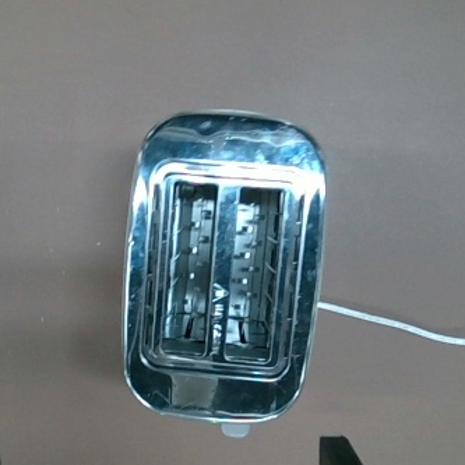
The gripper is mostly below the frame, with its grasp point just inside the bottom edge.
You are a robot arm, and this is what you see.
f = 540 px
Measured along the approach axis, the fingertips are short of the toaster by 27 cm.
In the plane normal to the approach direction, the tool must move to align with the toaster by 4 cm to the right and 1 cm up.
